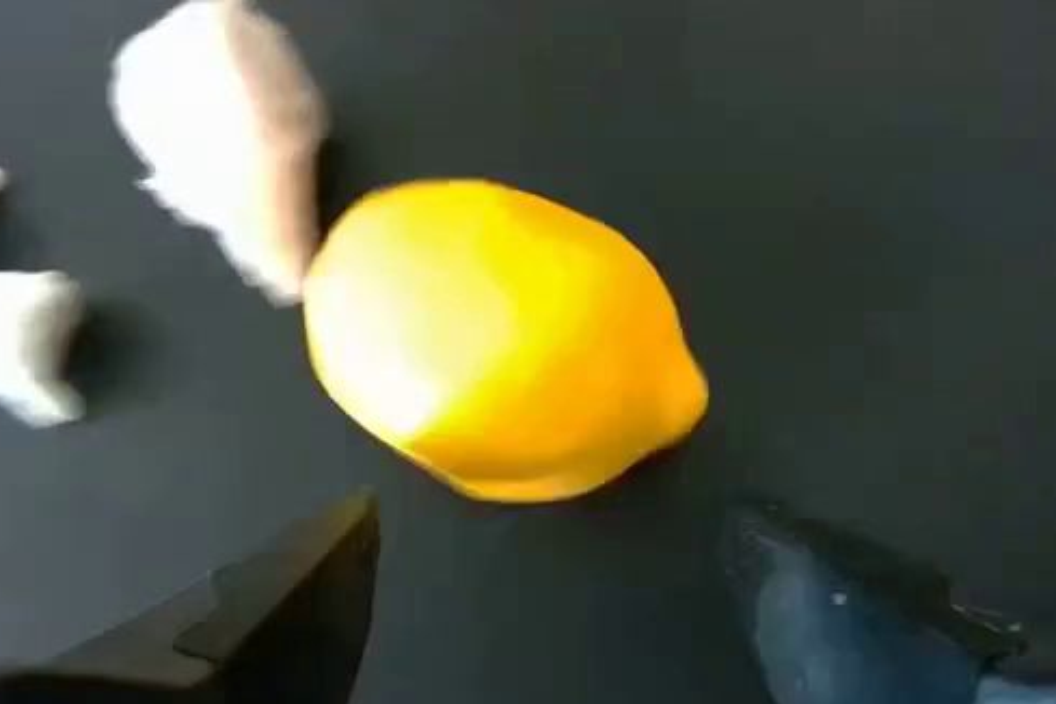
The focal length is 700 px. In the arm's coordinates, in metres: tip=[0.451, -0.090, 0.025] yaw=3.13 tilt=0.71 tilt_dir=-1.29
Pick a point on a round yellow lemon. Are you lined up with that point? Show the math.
Round yellow lemon: pixel (502, 342)
Where the gripper would land, going straight down: (577, 538)
Offset right in the image ≈ -0.003 m
Offset up in the image ≈ 0.020 m
Image right, in the arm's axes = (cos(yaw), sin(yaw)) = (cos(3.13), sin(3.13)) = (-1.000, 0.012)
Image up, in the arm's axes = (-sin(yaw), cos(yaw)) = (-0.012, -1.000)
Move = offset right * image right + offset up * image up = -0.003 * (-1.000, 0.012) + 0.020 * (-0.012, -1.000) = (0.003, -0.020) m
Target = tip + move = (0.451, -0.090) + (0.003, -0.020) = (0.454, -0.110) m
Length of the move = sqrt(0.003^2 + (-0.020)^2) = 0.02022 m
Lined up (within 0.02 m)? 0.02022 >= 0.02, so no
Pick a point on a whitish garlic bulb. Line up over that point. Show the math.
Whitish garlic bulb: pixel (236, 141)
Where the gripper would land, going straight down: (577, 538)
Offset right in the image ≈ -0.066 m
Offset up in the image ≈ 0.083 m
Image right, in the arm's axes = (cos(yaw), sin(yaw)) = (cos(3.13), sin(3.13)) = (-1.000, 0.012)
Image up, in the arm's axes = (-sin(yaw), cos(yaw)) = (-0.012, -1.000)
Move = offset right * image right + offset up * image up = -0.066 * (-1.000, 0.012) + 0.083 * (-0.012, -1.000) = (0.065, -0.084) m
Target = tip + move = (0.451, -0.090) + (0.065, -0.084) = (0.516, -0.174) m
Length of the move = sqrt(0.065^2 + (-0.084)^2) = 0.106 m
Lined up before moving (within 0.02 m)? 0.106 >= 0.02, so no
